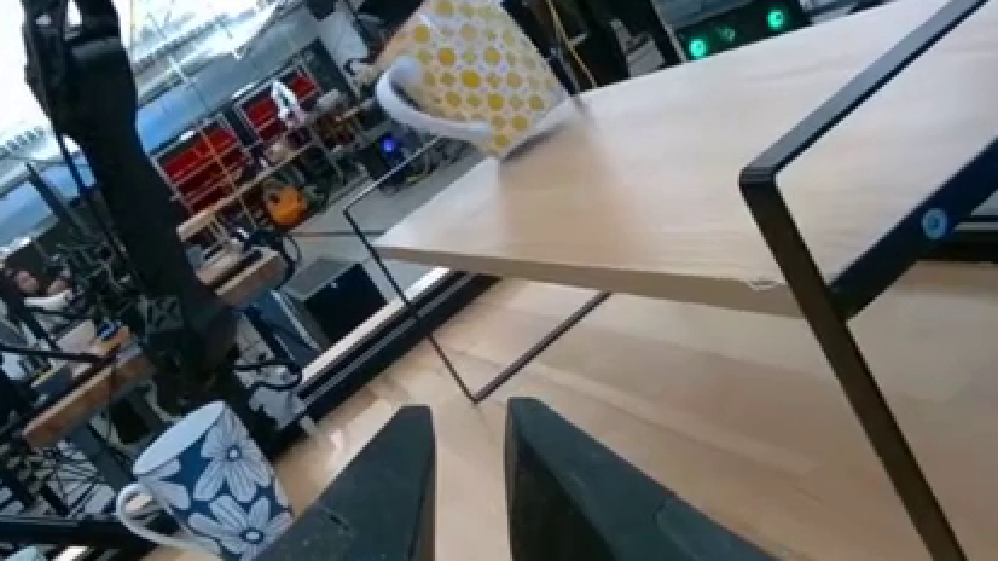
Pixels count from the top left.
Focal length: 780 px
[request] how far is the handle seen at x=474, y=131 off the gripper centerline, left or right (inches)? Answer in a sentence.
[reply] Compared with the fingertips, the handle seen at x=474, y=131 sits off to the side by 1.7 inches right.
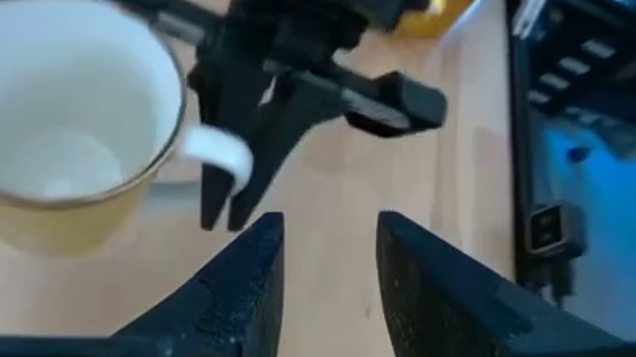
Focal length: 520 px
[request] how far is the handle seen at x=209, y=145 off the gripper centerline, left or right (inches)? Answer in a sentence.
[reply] Compared with the fingertips, the handle seen at x=209, y=145 sits off to the side by 1.6 inches left.
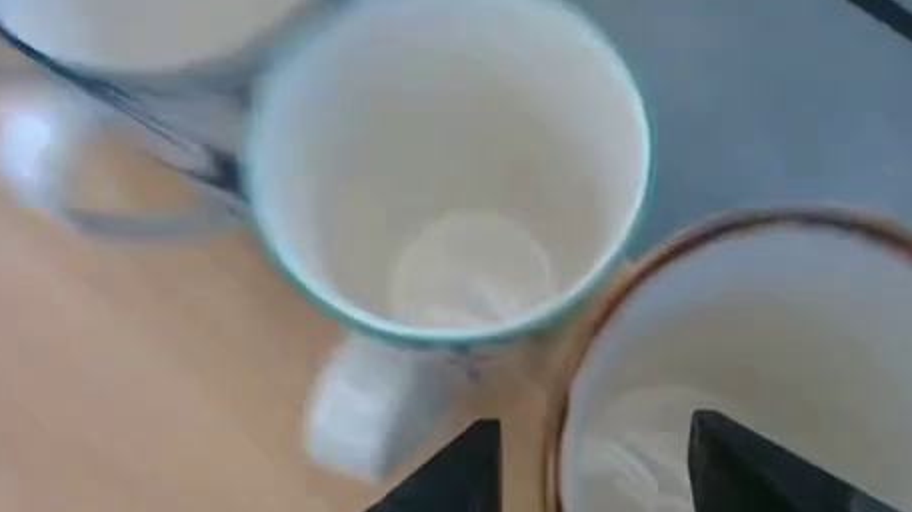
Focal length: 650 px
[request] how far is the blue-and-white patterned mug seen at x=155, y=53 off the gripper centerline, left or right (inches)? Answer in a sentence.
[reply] Compared with the fingertips, the blue-and-white patterned mug seen at x=155, y=53 sits off to the side by 3.4 inches left.
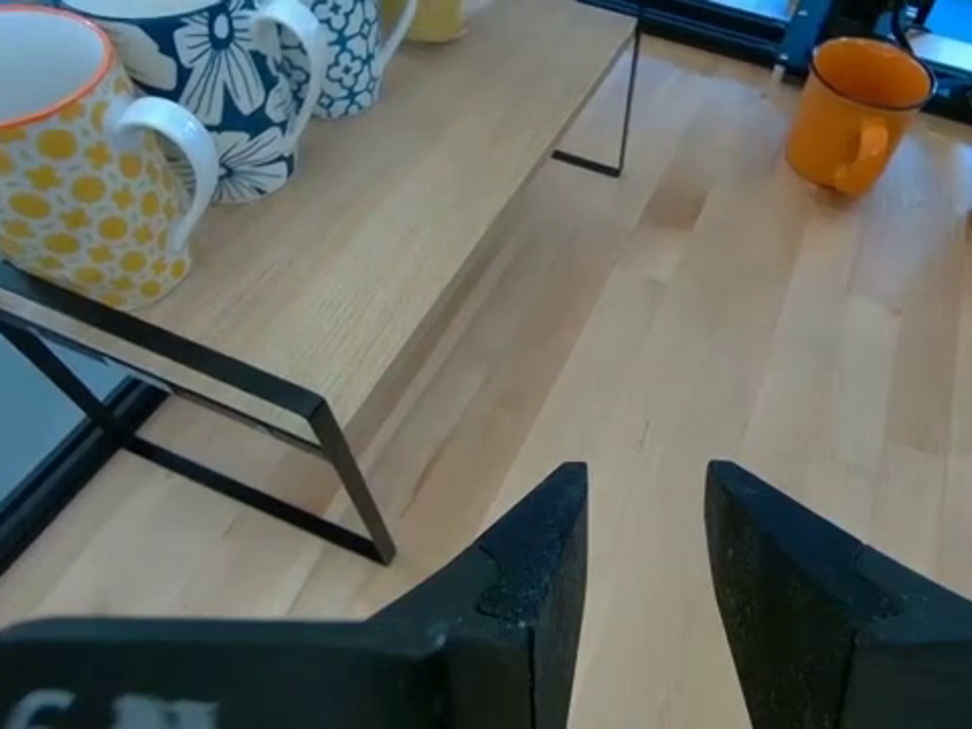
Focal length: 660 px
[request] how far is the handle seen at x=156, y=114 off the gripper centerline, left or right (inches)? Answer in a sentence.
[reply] Compared with the fingertips, the handle seen at x=156, y=114 sits off to the side by 6.9 inches left.
